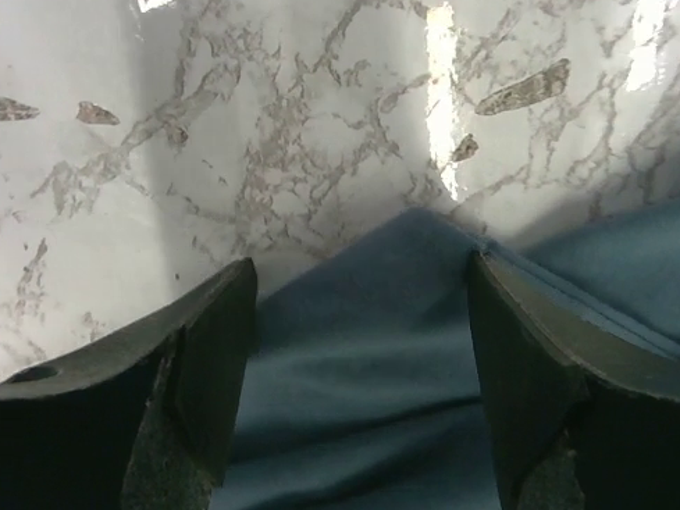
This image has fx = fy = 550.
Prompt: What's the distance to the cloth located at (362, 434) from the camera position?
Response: 15.7 centimeters.

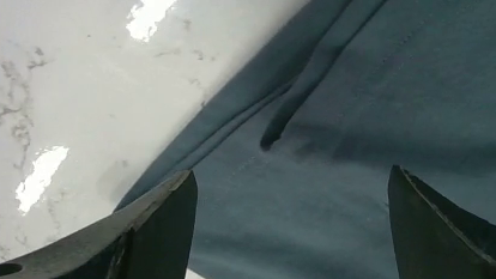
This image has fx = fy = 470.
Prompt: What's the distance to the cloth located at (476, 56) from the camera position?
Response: 17.8 centimeters.

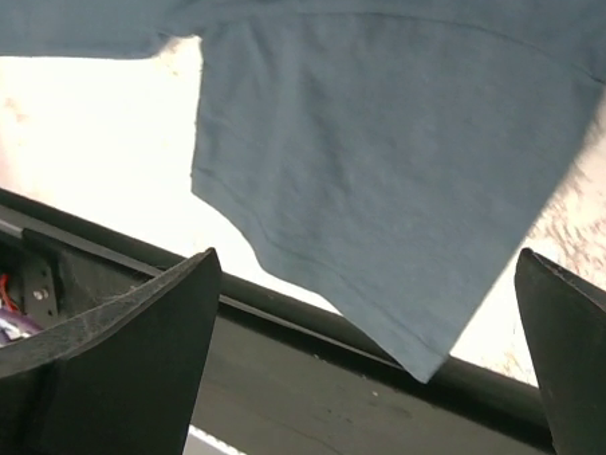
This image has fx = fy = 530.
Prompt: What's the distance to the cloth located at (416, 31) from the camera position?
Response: 24.6 centimeters.

